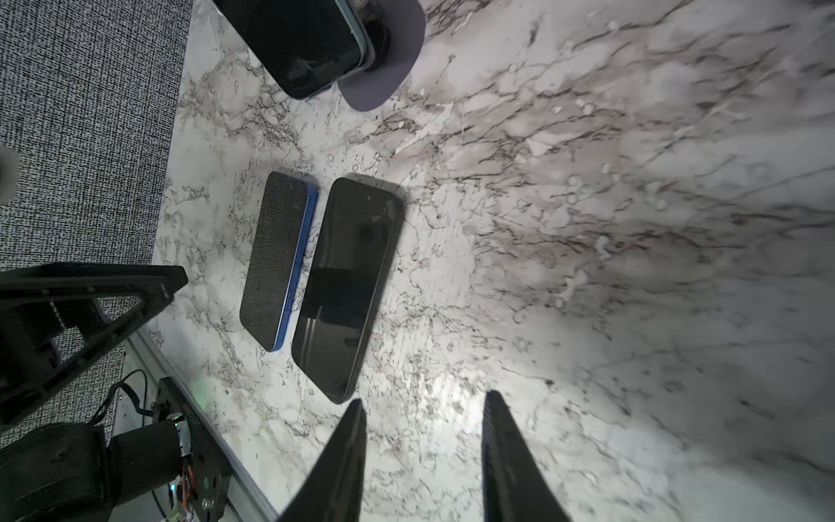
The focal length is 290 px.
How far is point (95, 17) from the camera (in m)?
0.438
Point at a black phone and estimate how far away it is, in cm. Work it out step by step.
Pixel: (363, 211)
Endpoints: (316, 385), (372, 187)
Span in the image = sqrt((372 - 316)^2 + (385 - 187)^2) = 206 px
Actual span: about 14.4 cm
Distance from the camera = focal length * actual span / span in the image = 290 * 14.4 / 206 = 20.3 cm
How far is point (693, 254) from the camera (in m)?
0.115
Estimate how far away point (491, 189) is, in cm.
16.3
